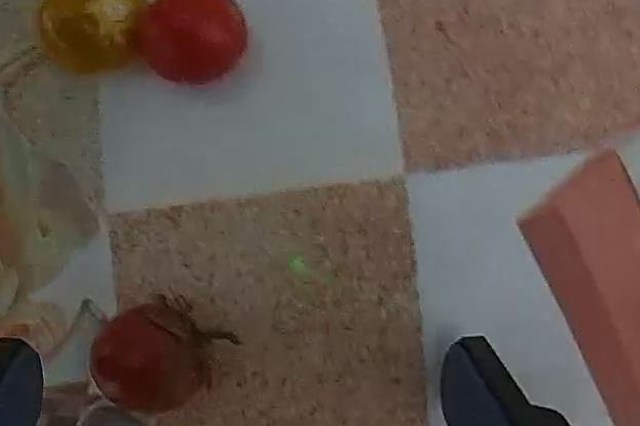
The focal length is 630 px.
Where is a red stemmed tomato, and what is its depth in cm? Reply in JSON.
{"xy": [151, 360], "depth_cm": 11.3}
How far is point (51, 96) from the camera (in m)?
0.140
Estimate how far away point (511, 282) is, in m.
0.119
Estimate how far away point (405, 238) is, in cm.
12.3
